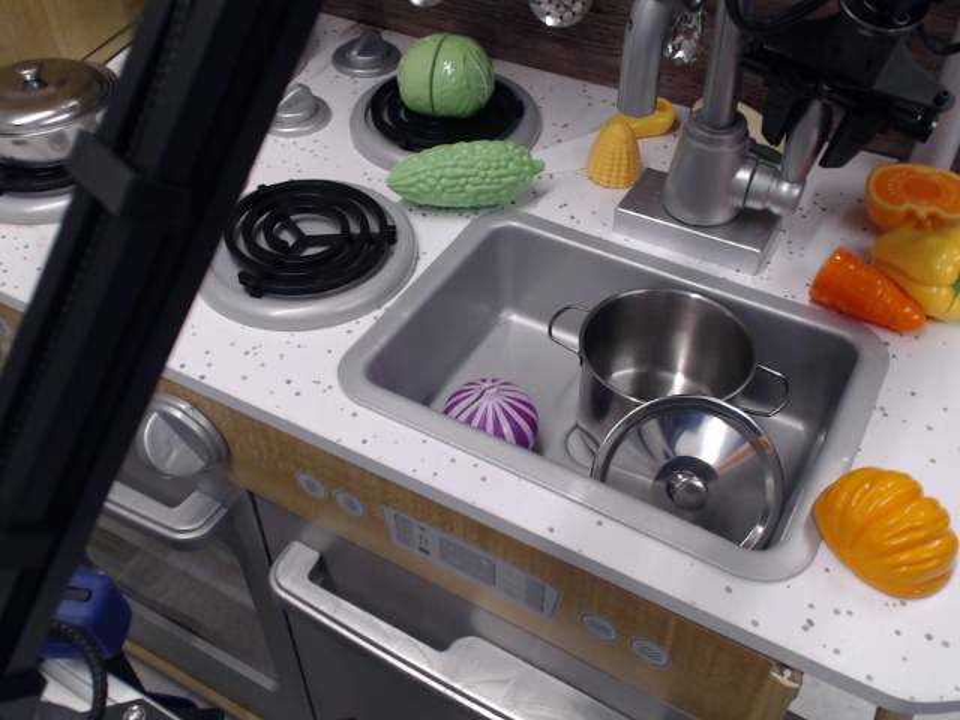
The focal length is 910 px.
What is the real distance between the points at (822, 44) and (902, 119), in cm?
6.3
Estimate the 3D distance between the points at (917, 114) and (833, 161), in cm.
4.9
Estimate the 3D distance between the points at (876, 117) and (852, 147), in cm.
2.6
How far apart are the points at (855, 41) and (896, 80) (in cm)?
3.6
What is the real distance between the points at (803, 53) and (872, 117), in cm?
4.8
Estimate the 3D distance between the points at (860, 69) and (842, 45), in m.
0.016
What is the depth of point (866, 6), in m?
0.403
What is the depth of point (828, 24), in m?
0.423
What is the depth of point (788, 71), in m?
0.469
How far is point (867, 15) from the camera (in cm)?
40.2
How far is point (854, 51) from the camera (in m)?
0.430
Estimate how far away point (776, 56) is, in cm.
46.4
